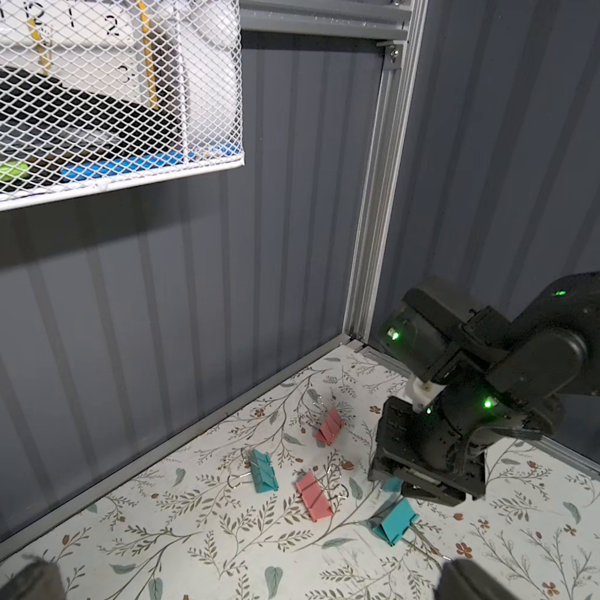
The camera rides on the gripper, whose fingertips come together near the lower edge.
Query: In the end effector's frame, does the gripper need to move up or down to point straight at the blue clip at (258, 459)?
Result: Down
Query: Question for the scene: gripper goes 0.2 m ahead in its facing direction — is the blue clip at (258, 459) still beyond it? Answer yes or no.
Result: Yes
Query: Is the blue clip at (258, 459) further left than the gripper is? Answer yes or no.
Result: No
